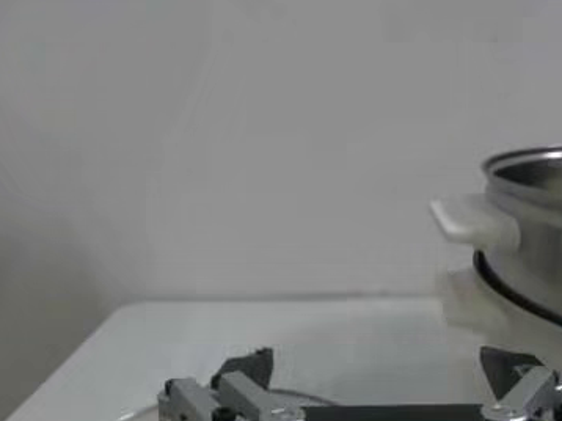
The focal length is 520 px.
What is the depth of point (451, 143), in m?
0.645
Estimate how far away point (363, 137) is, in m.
0.644
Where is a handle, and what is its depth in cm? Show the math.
Location: (474, 223)
Endpoints: (436, 218), (517, 223)
Size in pixels = √((517 − 436)² + (223 − 218)²) = 81 px
True size ≈ 5.2 cm
Depth = focal length × true size / size in pixels = 520 × 5.2 / 81 = 33.4 cm
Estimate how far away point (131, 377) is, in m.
0.524
